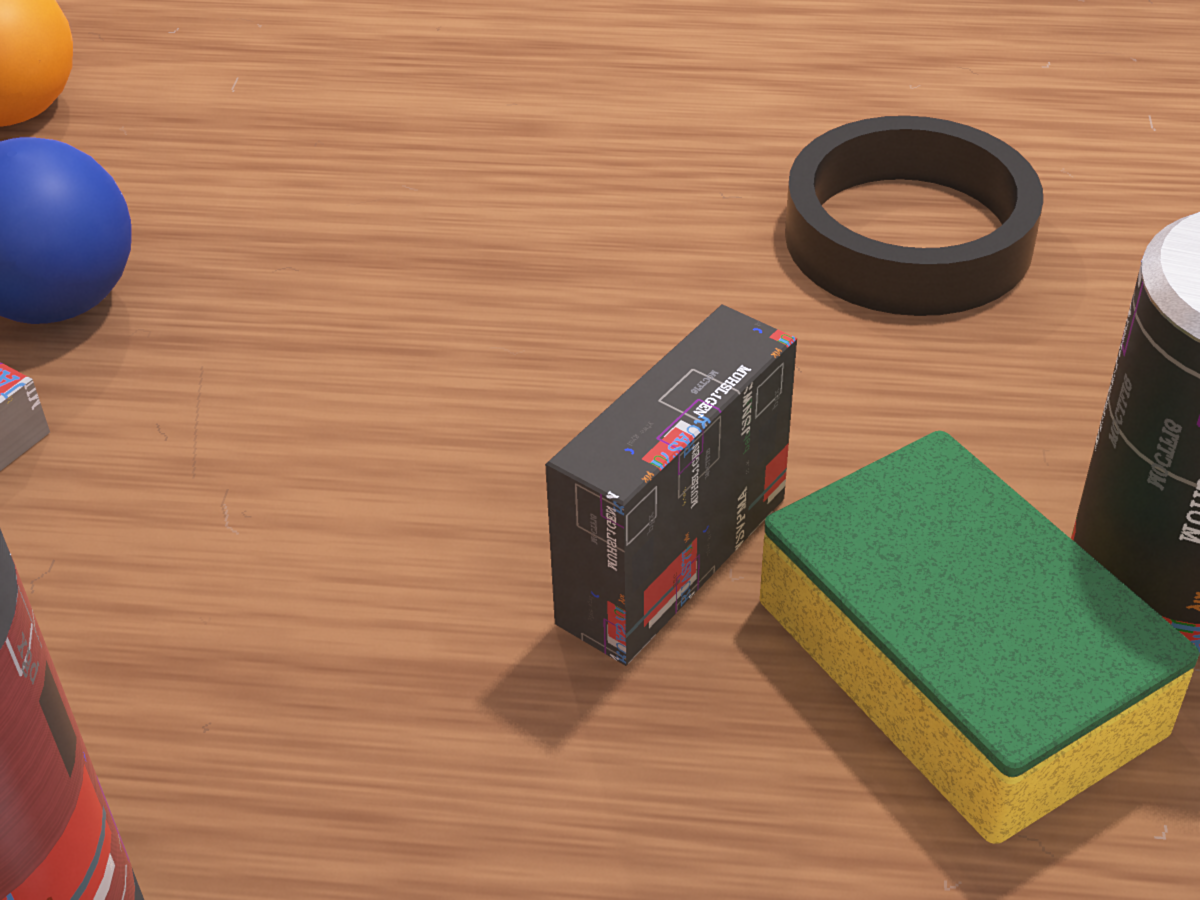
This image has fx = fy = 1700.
measured depth of the box at (669, 481): 479 millimeters
the ball at (57, 231) distance to camera: 588 millimeters
the sponge at (973, 632) camera distance: 469 millimeters
estimated 3D distance, the spot at (995, 448) to the sponge at (973, 632): 121 millimeters
estimated 3D distance, the box at (669, 481) to the ball at (57, 231): 248 millimeters
the spot at (126, 170) depth from viewpoint: 700 millimeters
